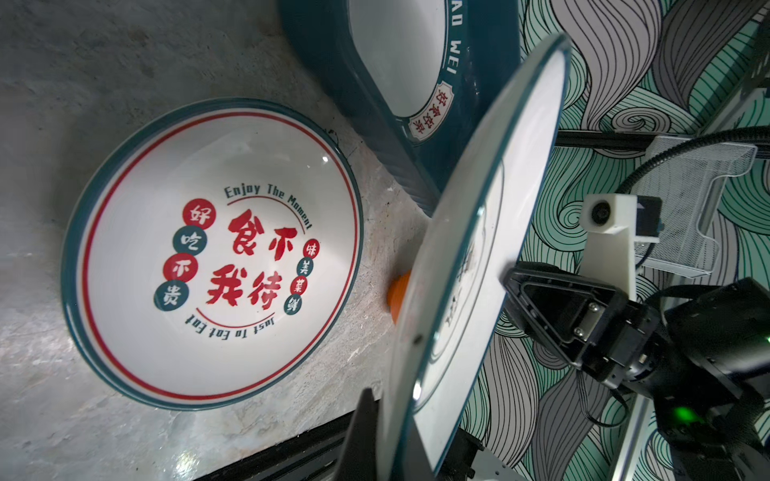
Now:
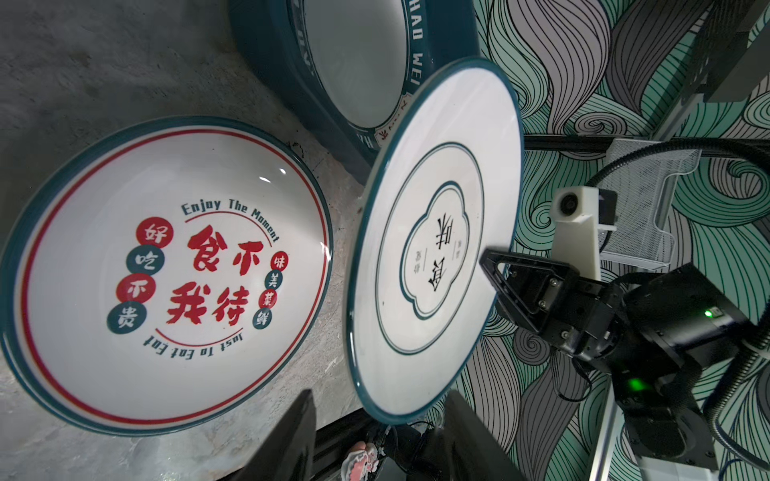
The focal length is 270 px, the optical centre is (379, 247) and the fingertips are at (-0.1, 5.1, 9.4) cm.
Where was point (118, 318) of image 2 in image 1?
[164, 295]
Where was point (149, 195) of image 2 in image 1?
[196, 176]
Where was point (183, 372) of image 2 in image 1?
[220, 352]
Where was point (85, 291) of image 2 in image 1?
[136, 269]
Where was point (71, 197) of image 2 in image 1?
[128, 175]
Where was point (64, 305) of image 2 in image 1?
[118, 280]
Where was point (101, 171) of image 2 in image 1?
[155, 150]
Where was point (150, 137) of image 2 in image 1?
[200, 118]
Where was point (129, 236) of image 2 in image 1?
[176, 216]
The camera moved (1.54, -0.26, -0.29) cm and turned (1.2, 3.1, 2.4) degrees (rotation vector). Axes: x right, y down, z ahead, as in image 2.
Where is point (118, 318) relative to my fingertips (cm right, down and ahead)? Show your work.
Same point in image 1: (164, 295)
Lens distortion: small
Corrected for the turn = (164, 295) rotated by (-1.2, -3.1, -2.4) degrees = (140, 313)
Shift in x = 140 - 118 = 22 px
Pixels from centre = 140 - 379 = -239 px
Depth = (focal length * move right - pixels from centre * move ahead) / shift = (270 * 1.54 - (-239) * (-0.29)) / 22 = (415.8 - 69.31) / 22 = 346.49 / 22 = 15.7 cm
Right of the camera ~ -15.2 cm
Down from the camera ~ 3.8 cm
Offset = (right, down, depth) - fingertips = (-15.2, 3.8, 15.7) - (-0.1, 5.1, 9.4) = (-15.1, -1.3, 6.3) cm
If I closed now, would that point be between the fingertips? no
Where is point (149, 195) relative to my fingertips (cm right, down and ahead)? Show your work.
Same point in image 1: (196, 176)
Lens distortion: small
Corrected for the turn = (196, 176) rotated by (-1.2, -3.1, -2.4) degrees = (172, 188)
Shift in x = 172 - 149 = 23 px
Pixels from centre = 172 - 379 = -207 px
Depth = (focal length * move right - pixels from centre * move ahead) / shift = (270 * 1.54 - (-207) * (-0.29)) / 23 = (415.8 - 60.03) / 23 = 355.77 / 23 = 15.5 cm
Right of the camera ~ -13.2 cm
Down from the camera ~ -2.8 cm
Offset = (right, down, depth) - fingertips = (-13.2, -2.8, 15.5) - (-0.1, 5.1, 9.4) = (-13.1, -7.9, 6.1) cm
If I closed now, would that point be between the fingertips? no
